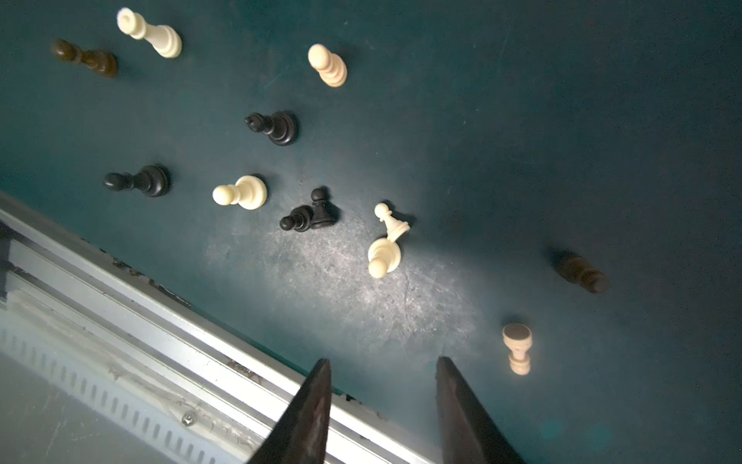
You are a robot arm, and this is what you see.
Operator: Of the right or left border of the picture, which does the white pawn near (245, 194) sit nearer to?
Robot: Left
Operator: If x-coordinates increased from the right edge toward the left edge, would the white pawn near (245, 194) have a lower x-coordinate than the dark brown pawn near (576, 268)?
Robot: No
